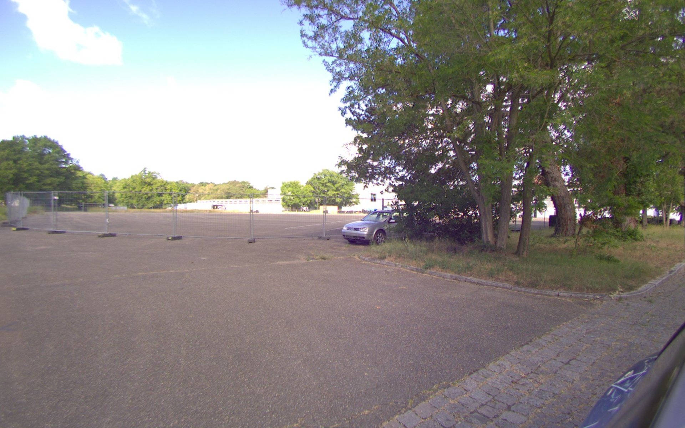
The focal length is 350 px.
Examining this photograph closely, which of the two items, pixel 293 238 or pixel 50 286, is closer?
pixel 50 286

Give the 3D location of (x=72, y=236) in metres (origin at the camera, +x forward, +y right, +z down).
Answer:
(15.73, -11.76, 1.13)

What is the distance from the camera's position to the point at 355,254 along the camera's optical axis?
38.4 ft

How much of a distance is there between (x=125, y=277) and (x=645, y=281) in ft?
36.3

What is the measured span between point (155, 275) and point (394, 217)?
8.67 meters

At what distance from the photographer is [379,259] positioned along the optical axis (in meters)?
10.0

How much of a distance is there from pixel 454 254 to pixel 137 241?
1207 cm

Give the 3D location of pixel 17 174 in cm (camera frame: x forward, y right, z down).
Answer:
(6236, -5646, -590)

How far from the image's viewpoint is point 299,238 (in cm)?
1638

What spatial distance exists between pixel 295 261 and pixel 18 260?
7122 millimetres

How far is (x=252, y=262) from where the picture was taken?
9.65m

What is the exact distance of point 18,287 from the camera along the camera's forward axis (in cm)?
624

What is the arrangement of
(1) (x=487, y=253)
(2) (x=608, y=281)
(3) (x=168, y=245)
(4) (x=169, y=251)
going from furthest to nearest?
(3) (x=168, y=245)
(4) (x=169, y=251)
(1) (x=487, y=253)
(2) (x=608, y=281)

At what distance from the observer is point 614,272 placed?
7.97m

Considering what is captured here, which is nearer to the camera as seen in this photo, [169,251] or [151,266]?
[151,266]

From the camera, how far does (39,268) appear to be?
26.9 feet

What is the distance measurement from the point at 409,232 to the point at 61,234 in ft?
52.8

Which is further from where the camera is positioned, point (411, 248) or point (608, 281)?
point (411, 248)

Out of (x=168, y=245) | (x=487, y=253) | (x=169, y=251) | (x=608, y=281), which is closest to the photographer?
(x=608, y=281)

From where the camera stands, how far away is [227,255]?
35.3ft

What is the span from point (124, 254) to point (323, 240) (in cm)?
771

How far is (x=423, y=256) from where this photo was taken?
9.46 m

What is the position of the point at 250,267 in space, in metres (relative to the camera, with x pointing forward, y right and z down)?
(8.87, -2.20, 1.38)
